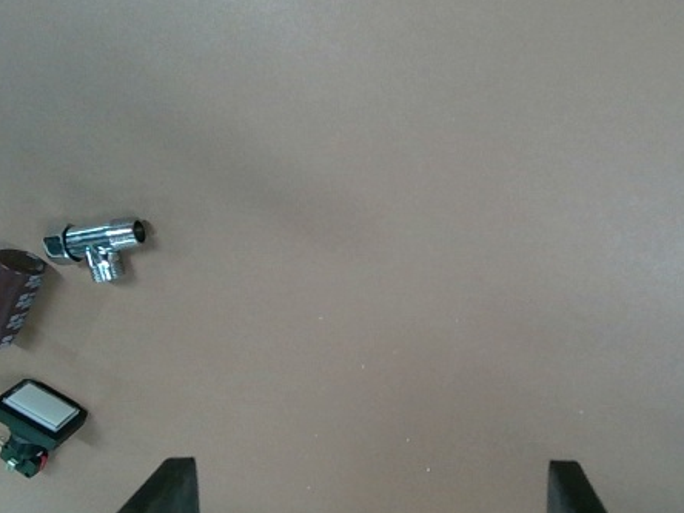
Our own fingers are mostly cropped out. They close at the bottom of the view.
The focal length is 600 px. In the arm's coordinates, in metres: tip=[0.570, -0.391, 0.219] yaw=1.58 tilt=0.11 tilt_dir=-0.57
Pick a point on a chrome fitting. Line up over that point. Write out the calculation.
Chrome fitting: pixel (71, 245)
Going straight down, the gripper lands at: (414, 304)
Error right in the image: about -0.213 m
Error up in the image: about 0.043 m
Image right, in the arm's axes = (cos(yaw), sin(yaw)) = (cos(1.58), sin(1.58)) = (-0.009, 1.000)
Image up, in the arm's axes = (-sin(yaw), cos(yaw)) = (-1.000, -0.009)
Move = error right * image right + error up * image up = -0.213 * (-0.009, 1.000) + 0.043 * (-1.000, -0.009) = (-0.041, -0.213) m
Target = tip + move = (0.570, -0.391) + (-0.041, -0.213) = (0.529, -0.604) m
Distance to move = sqrt((-0.041)^2 + (-0.213)^2) = 0.217 m
Lined up before moving (within 0.02 m)? 0.217 >= 0.02, so no
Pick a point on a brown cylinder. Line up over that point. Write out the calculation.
Brown cylinder: pixel (13, 278)
Going straight down, the gripper lands at: (414, 304)
Error right in the image: about -0.253 m
Error up in the image: about 0.023 m
Image right, in the arm's axes = (cos(yaw), sin(yaw)) = (cos(1.58), sin(1.58)) = (-0.009, 1.000)
Image up, in the arm's axes = (-sin(yaw), cos(yaw)) = (-1.000, -0.009)
Move = error right * image right + error up * image up = -0.253 * (-0.009, 1.000) + 0.023 * (-1.000, -0.009) = (-0.021, -0.253) m
Target = tip + move = (0.570, -0.391) + (-0.021, -0.253) = (0.549, -0.644) m
Distance to move = sqrt((-0.021)^2 + (-0.253)^2) = 0.254 m
Lined up before moving (within 0.02 m)? 0.254 >= 0.02, so no
